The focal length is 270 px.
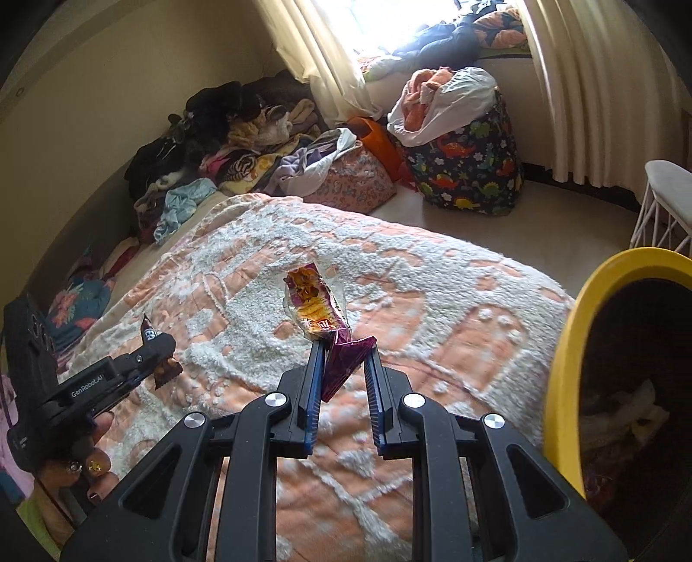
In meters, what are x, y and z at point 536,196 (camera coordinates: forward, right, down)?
(0.942, 0.887, -0.403)

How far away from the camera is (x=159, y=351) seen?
0.171 metres

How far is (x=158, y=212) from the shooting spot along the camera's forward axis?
1.183m

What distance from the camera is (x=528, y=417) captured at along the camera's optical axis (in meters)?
0.132

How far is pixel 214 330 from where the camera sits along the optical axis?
301mm

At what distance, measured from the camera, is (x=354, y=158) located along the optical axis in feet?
4.143

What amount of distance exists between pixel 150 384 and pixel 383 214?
4.131ft

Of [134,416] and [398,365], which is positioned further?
[134,416]

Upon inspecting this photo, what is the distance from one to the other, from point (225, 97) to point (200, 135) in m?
0.287

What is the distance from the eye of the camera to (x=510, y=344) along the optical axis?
0.164 meters

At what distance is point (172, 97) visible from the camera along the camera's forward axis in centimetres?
147.6

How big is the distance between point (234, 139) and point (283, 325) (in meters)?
1.552

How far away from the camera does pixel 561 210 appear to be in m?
0.830

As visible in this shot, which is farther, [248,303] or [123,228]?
[123,228]

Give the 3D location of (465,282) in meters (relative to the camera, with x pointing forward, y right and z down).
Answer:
(0.215, 0.105, -0.001)

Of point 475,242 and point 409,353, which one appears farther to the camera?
point 475,242

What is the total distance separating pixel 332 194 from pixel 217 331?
109.6 centimetres

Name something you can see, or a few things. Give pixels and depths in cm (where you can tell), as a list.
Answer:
- dinosaur-print bag (466, 168): 86.8 cm
- brown wrapper (152, 336): 18.6 cm
- yellow-rimmed bin (567, 346): 11.4 cm
- white wire stool (666, 203)
